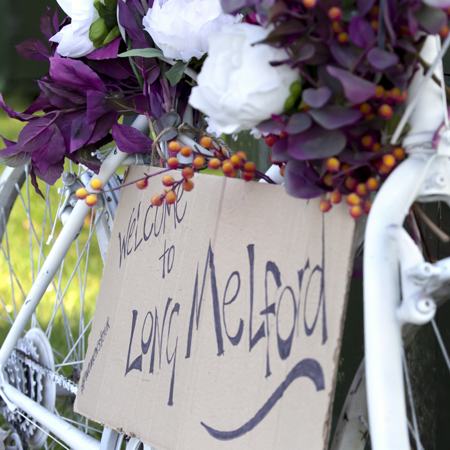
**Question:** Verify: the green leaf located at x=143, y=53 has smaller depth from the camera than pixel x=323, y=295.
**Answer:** nope

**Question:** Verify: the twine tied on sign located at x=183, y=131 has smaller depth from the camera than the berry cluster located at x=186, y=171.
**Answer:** nope

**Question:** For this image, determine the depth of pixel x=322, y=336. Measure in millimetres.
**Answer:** Pixel x=322, y=336 appears at a camera distance of 539 millimetres.

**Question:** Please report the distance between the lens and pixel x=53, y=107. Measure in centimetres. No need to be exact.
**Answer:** Measured from the camera, pixel x=53, y=107 is 80 centimetres away.

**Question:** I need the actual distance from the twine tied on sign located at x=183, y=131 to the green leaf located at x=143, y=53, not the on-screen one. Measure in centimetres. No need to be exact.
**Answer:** Taking depth into account, the twine tied on sign located at x=183, y=131 and the green leaf located at x=143, y=53 are 9 centimetres apart.

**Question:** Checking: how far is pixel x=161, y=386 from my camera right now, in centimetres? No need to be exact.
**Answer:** In this image, the depth of pixel x=161, y=386 is roughly 66 centimetres.

